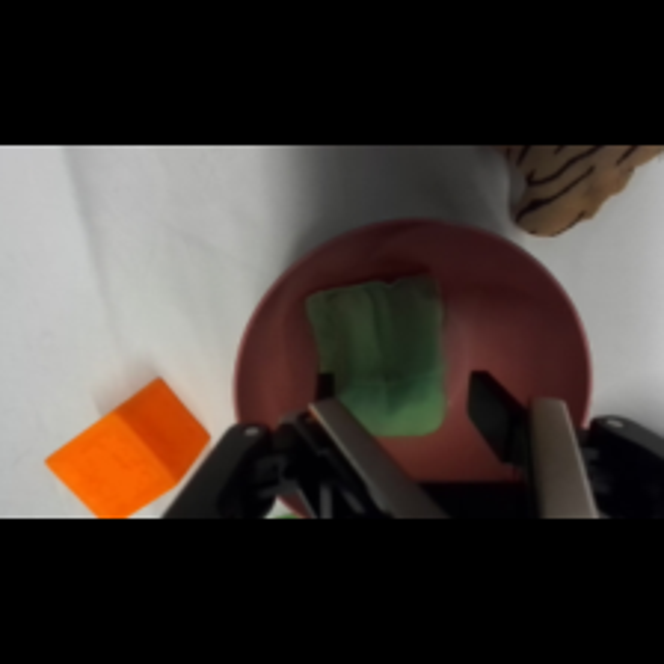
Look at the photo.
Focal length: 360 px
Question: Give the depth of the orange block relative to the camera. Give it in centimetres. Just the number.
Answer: 20.2

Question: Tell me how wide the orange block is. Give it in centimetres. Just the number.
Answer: 5.2

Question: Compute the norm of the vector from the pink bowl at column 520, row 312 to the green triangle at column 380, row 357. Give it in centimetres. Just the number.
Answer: 8.0

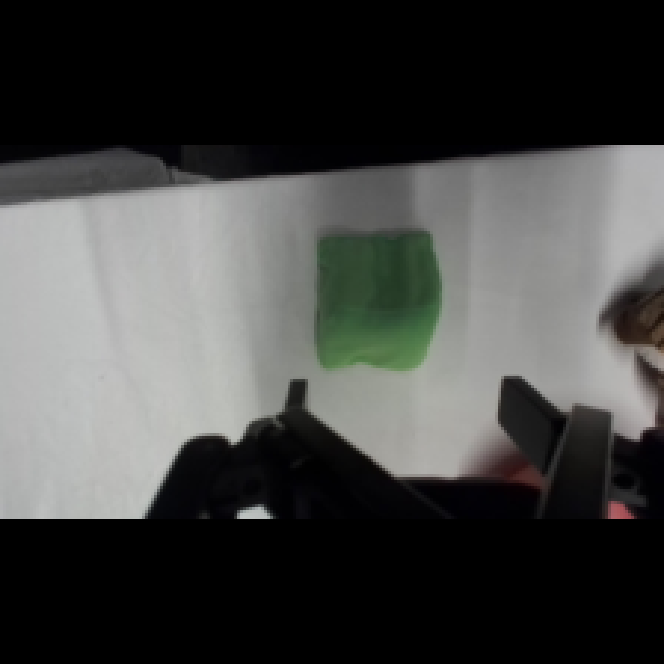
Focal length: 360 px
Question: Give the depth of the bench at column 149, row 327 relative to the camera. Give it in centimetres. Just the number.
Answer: 27.2

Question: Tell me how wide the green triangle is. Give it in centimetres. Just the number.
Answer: 7.7

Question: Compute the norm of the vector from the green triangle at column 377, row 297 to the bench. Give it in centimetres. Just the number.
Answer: 17.4

